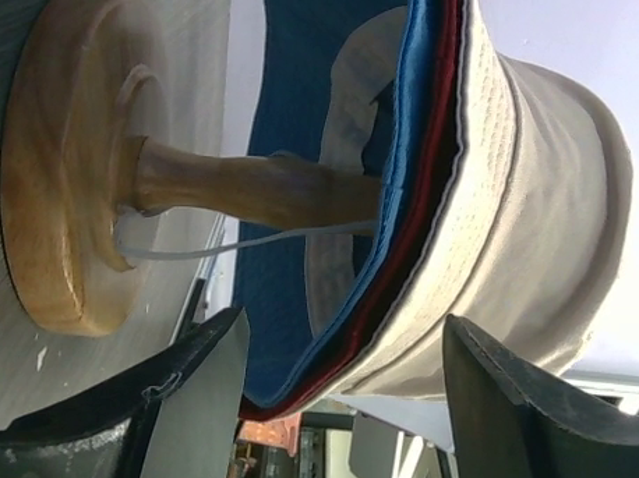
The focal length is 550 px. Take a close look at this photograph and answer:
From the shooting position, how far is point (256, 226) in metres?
0.277

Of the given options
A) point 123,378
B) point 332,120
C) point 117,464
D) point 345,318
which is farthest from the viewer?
point 332,120

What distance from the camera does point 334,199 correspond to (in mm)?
244

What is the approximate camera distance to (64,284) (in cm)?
19.9

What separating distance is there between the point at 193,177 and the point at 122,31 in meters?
0.065

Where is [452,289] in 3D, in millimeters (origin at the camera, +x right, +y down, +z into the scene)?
(44, 17, 177)

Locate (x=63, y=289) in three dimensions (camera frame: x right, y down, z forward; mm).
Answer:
(-92, 18, 200)

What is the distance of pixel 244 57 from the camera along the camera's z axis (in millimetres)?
708

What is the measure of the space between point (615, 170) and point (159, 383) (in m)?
0.199

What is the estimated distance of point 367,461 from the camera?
125.4cm

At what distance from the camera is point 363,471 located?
1.268 metres

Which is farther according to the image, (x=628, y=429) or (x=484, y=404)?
(x=484, y=404)

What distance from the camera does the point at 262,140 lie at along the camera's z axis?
301mm

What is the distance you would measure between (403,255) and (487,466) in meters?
0.069

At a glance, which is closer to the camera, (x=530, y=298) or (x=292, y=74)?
(x=530, y=298)

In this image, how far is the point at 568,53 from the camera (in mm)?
712

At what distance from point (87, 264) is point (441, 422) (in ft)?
1.563

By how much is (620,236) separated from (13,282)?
0.229 metres

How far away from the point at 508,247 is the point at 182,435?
13.7 centimetres

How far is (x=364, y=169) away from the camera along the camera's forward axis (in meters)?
0.267

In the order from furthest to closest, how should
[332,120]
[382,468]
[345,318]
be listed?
[382,468]
[332,120]
[345,318]

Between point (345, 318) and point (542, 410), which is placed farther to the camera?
point (345, 318)

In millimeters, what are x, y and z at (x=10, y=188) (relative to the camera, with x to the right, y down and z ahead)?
(-100, -16, 183)
